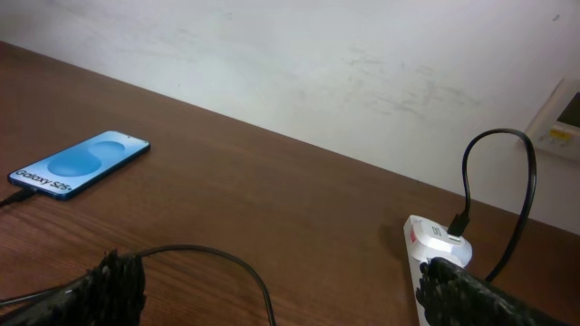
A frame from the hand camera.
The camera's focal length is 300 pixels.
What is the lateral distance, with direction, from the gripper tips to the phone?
26.5 cm to the left
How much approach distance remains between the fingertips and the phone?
24.1 cm
